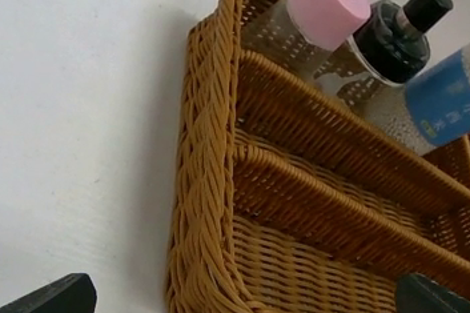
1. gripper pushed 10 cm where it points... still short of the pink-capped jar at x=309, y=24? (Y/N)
Y.
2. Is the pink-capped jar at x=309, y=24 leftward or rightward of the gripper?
In the photo, the pink-capped jar at x=309, y=24 is found to the right of the gripper.
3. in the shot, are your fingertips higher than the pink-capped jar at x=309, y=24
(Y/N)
N.
